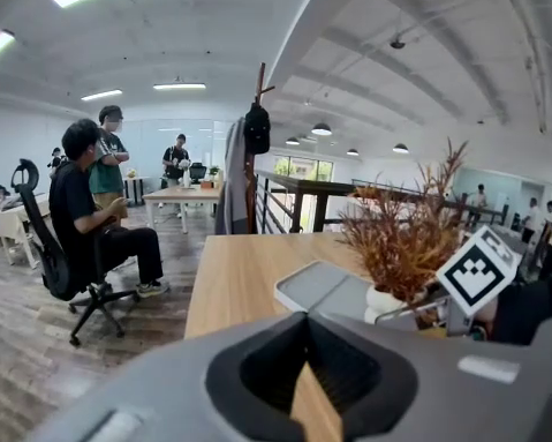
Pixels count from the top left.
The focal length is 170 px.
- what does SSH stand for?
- Secure Shell
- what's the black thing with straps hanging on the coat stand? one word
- Backpack
- Checking: how far is the tray at (318, 286) from my camera right now? Answer in a sentence.
- The tray at (318, 286) is at a depth of 44 centimetres.
- Looking at this photo, what's the depth of the pot at (385, 302)? Answer in a sentence.
- The range from the camera to the pot at (385, 302) is 22 centimetres.
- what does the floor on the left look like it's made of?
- It looks like wood planks or a wood-look laminate.
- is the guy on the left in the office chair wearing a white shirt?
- No, his shirt is dark.
